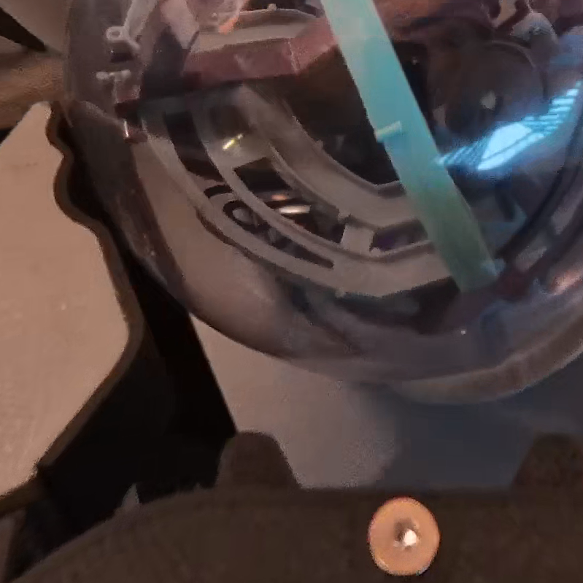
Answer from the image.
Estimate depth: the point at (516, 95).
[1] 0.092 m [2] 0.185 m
[1] 0.092 m
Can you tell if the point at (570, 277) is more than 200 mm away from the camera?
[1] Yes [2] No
[2] No
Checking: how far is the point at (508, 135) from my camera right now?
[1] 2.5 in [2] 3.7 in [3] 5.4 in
[2] 3.7 in
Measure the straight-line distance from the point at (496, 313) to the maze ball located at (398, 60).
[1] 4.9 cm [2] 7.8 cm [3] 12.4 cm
[1] 4.9 cm
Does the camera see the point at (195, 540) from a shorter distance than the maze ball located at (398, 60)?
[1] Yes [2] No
[1] Yes
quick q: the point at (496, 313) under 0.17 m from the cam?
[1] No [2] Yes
[2] Yes
